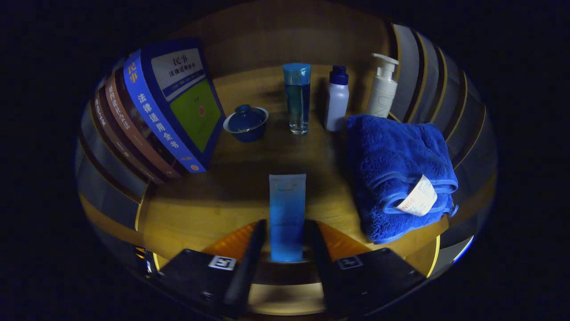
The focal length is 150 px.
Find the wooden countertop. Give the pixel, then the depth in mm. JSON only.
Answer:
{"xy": [209, 200], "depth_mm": 182}

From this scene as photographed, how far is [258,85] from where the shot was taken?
24.6cm

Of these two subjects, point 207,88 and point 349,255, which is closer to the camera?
point 349,255

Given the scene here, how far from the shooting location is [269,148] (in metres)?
0.24

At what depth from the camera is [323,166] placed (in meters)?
0.21

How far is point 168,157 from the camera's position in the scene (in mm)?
175

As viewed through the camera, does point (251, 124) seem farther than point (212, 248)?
Yes

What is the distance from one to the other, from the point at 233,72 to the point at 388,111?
0.30 metres

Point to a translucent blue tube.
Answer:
(287, 209)

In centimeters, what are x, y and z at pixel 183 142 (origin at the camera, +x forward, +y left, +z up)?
(15.8, 14.2, 3.7)

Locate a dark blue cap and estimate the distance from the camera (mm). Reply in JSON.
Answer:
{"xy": [338, 76], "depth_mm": 160}

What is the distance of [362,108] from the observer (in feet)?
0.96

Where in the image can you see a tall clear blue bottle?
(297, 98)

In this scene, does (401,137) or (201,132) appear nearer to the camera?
(401,137)

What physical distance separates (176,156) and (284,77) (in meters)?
0.20

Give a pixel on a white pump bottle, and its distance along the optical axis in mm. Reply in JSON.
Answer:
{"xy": [383, 87], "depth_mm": 161}

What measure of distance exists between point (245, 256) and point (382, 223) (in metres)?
0.12

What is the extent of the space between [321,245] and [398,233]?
3.34 inches

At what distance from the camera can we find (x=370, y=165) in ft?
0.39

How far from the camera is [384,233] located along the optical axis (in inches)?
4.00

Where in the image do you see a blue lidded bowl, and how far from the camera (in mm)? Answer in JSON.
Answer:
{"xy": [245, 122], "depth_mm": 205}

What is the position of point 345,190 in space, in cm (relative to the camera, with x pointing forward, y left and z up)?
(18.0, -7.6, -3.6)

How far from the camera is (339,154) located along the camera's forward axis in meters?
0.22
